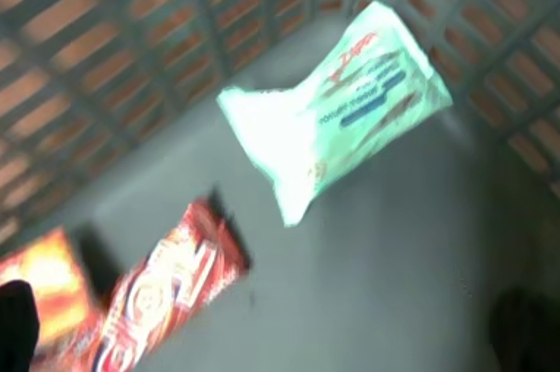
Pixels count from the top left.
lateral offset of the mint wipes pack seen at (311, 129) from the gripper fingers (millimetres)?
28 millimetres to the right.
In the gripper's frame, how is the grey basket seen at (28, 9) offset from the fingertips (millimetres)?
70 millimetres to the left, then 45 millimetres up, then 75 millimetres forward.
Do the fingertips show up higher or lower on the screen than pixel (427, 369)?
Higher.
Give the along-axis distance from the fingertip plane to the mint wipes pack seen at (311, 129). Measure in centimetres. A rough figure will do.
17 centimetres.
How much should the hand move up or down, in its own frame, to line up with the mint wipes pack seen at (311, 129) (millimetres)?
40 millimetres down.
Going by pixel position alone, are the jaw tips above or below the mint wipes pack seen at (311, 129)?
Below.
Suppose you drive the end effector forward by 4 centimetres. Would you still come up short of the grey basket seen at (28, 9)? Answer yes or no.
Yes.
